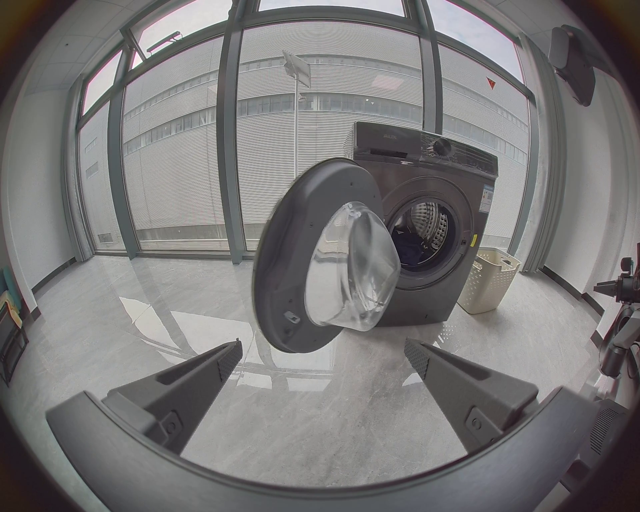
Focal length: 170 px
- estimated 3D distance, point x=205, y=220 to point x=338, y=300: 60.0 inches.
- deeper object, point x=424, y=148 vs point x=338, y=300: Point x=424, y=148.
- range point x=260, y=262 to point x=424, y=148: 22.6 inches.
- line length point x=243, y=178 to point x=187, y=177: 20.8 inches.
